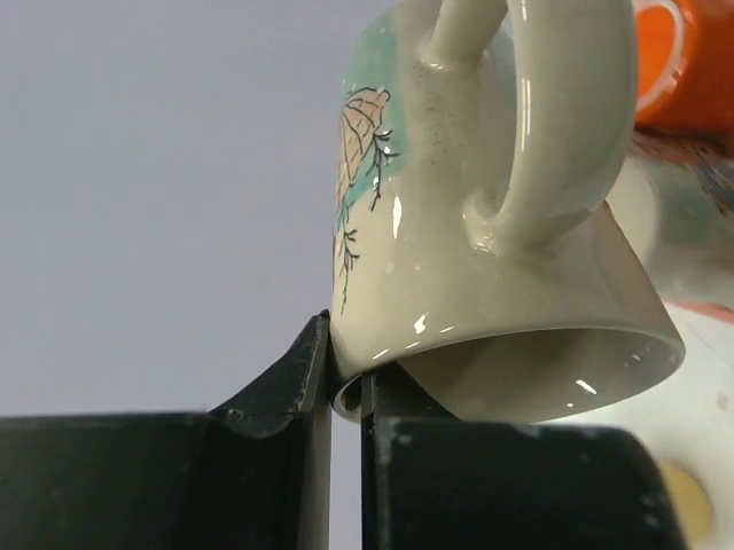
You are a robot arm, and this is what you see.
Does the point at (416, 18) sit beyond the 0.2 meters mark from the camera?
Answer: no
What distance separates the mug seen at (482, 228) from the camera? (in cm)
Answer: The mug seen at (482, 228) sits about 9.4 centimeters away.
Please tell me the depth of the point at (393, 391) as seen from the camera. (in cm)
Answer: Close to 8.7 centimeters.
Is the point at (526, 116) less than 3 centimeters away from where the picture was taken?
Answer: no
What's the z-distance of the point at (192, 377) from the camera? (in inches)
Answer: About 23.8 inches.
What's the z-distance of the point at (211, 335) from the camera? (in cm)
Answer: The point at (211, 335) sits about 60.0 centimeters away.
